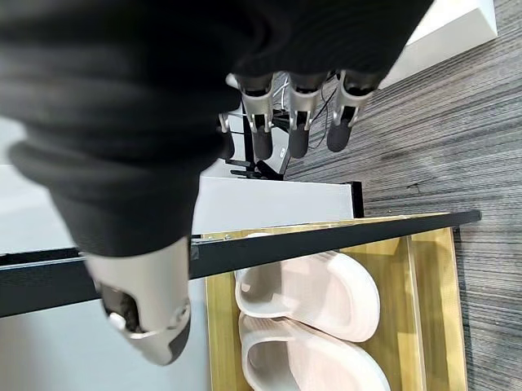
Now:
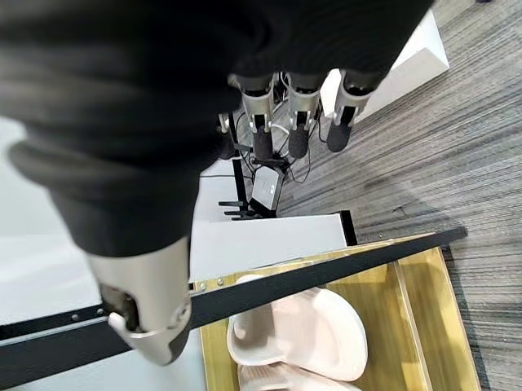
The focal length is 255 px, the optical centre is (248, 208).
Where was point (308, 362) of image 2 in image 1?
[315, 320]
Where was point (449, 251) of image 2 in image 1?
[459, 233]
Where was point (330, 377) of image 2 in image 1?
[337, 336]
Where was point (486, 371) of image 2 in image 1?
[472, 349]
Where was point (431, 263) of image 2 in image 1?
[440, 242]
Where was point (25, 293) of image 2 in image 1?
[29, 226]
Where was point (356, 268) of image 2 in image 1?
[374, 236]
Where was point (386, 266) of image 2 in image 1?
[398, 240]
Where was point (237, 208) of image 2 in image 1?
[244, 168]
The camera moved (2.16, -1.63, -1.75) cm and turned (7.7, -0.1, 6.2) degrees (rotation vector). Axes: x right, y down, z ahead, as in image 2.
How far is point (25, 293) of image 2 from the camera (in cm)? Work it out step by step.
Match in image 1: (29, 226)
Lens distortion: small
Without the rotation = (29, 226) rotated by (-7.7, 0.1, -6.2) degrees = (29, 285)
Disparity in y = 285 - 293 = -8 px, too small to triangulate
Depth by eye ≈ 34.1 cm
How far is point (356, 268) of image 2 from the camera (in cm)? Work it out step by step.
Match in image 1: (374, 236)
Lens distortion: small
Without the rotation = (374, 236) rotated by (-7.7, 0.1, -6.2) degrees = (381, 257)
Disparity in x = 381 - 356 = 25 px
Pixels from centre = 381 - 248 = 133 px
Depth = (focal length * move right - pixels from centre * move ahead) / disparity = (255 * 2.16 - 133 * (-1.75)) / 25 = (550.8 - (-232.75)) / 25 = 783.55 / 25 = 31.3 cm
